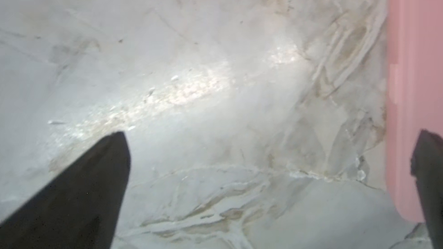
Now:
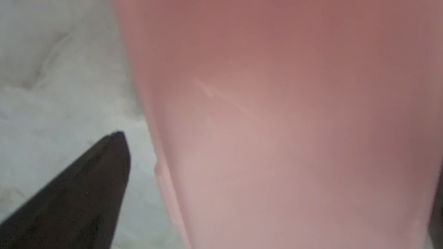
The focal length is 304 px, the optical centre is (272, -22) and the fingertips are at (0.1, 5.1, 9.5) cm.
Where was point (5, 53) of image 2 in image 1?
out of view
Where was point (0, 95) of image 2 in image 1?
out of view
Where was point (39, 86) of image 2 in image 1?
out of view
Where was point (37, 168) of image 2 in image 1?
[124, 18]
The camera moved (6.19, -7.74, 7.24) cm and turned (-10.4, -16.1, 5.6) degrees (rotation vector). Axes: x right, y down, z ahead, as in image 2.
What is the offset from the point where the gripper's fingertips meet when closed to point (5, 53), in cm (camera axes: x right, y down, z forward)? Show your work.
In image 1: out of view, so can't triangulate
Depth by eye ≈ 9.8 cm
Right of the camera = (x - centre x) * depth / focal length = (5 - 272) * 9.8 / 304 = -8.6 cm
Down from the camera = (y - centre y) * depth / focal length = (53 - (-22)) * 9.8 / 304 = 2.4 cm
From the fingertips = (right, down, depth) - fingertips = (-8.6, 2.4, 9.8) - (0.1, 5.1, 9.5) = (-8.7, -2.7, 0.3) cm
Would the fingertips close on that exact spot? no
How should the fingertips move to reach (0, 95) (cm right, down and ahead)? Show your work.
In image 1: out of view, so can't triangulate
Depth by eye ≈ 10.7 cm
Right of the camera ≈ -9.6 cm
Down from the camera ≈ 3.9 cm
From the fingertips = (right, down, depth) - fingertips = (-9.6, 3.9, 10.7) - (0.1, 5.1, 9.5) = (-9.7, -1.2, 1.2) cm
Would the fingertips close on that exact spot? no
